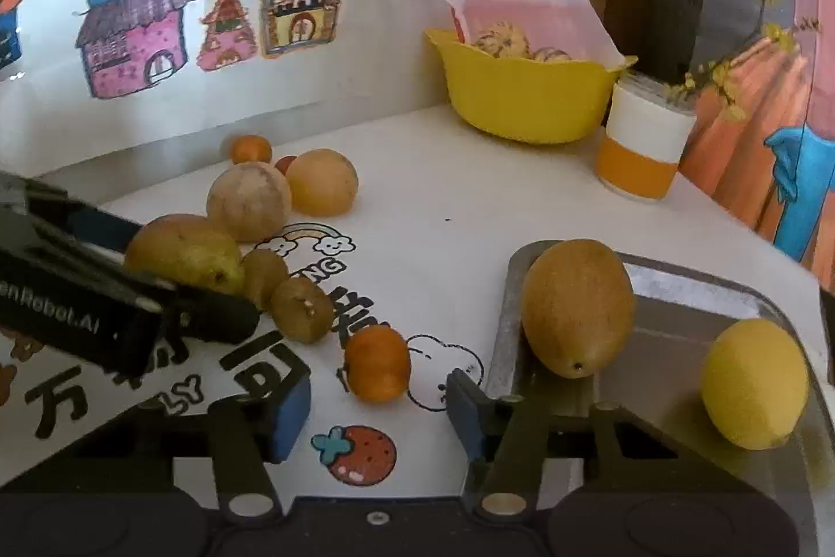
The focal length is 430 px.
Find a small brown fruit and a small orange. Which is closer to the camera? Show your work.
Small brown fruit: pixel (301, 310), depth: about 18.1 cm
Small orange: pixel (378, 362), depth: about 15.8 cm
Comparison: 15.8 < 18.1
Closer to the camera: small orange
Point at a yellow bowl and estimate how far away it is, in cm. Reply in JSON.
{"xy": [512, 98], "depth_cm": 35.4}
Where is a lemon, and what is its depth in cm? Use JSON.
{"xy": [743, 359], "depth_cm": 13.2}
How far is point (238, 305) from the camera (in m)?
0.159
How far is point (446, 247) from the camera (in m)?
0.260
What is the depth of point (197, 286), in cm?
14.8
